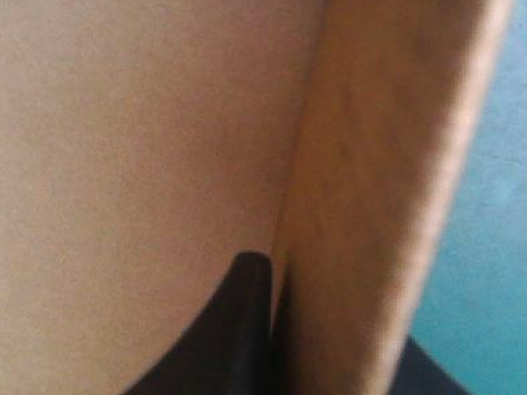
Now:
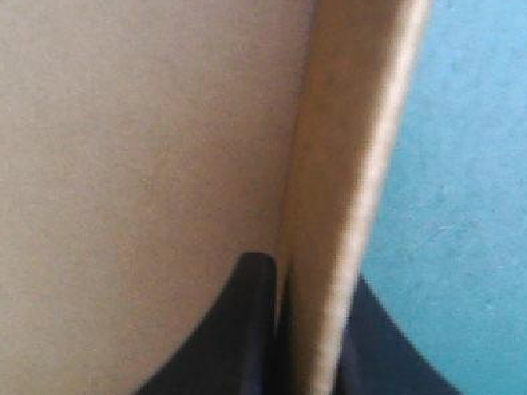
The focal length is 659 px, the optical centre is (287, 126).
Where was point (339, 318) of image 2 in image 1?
moved
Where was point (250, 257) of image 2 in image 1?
on the gripper
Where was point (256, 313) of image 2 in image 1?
on the gripper
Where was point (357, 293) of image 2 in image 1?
on the gripper
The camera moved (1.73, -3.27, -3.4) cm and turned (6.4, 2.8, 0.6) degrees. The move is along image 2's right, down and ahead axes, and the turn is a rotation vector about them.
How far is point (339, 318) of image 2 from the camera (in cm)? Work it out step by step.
In image 1: it moved, so can't triangulate
Depth ≈ 8.6 cm
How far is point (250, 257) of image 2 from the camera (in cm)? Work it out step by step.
In image 1: it moves with the camera, so can't triangulate
Depth ≈ 11.5 cm
